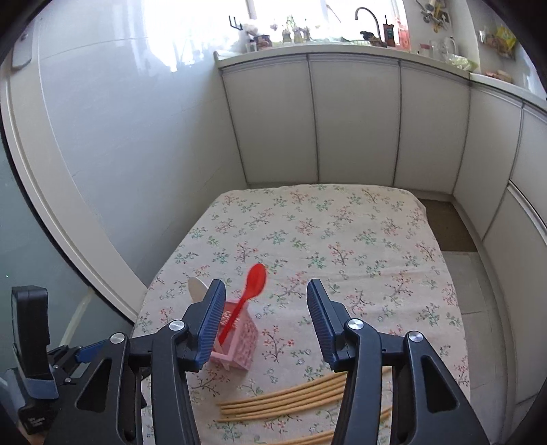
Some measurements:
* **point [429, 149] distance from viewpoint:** 73.5 cm
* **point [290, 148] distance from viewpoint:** 97.0 cm
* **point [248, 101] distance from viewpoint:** 85.0 cm
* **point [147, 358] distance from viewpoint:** 6.2 cm
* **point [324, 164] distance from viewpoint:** 98.0 cm
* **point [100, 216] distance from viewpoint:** 37.1 cm
